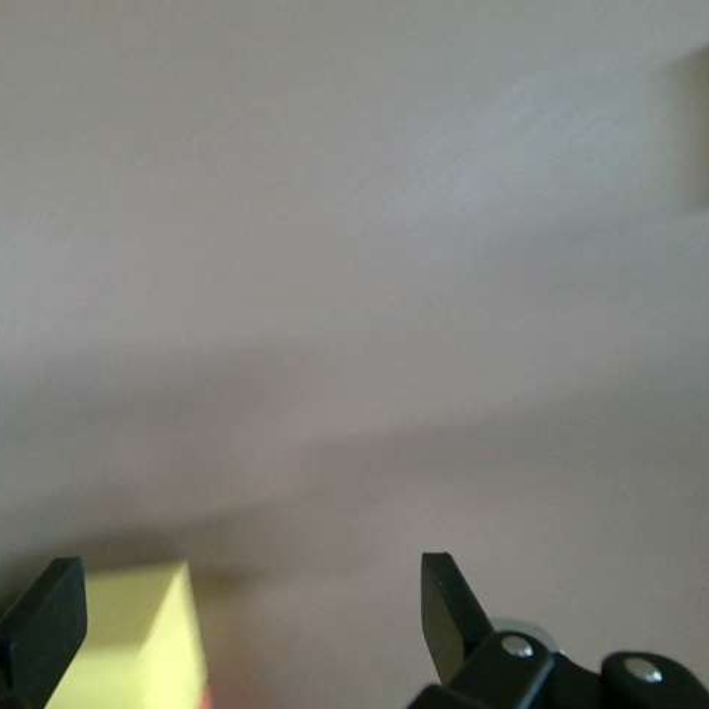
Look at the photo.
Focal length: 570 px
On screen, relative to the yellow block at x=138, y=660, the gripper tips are higher.
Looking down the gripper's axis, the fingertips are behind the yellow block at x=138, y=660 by 3.1cm.
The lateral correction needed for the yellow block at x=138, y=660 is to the left.
